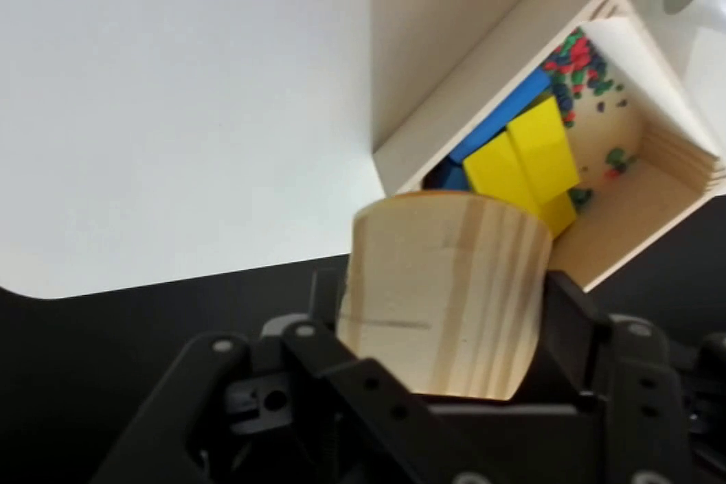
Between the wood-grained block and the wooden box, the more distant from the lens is the wooden box.
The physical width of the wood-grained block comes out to 6 centimeters.
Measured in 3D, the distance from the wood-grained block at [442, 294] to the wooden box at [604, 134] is 21 centimeters.
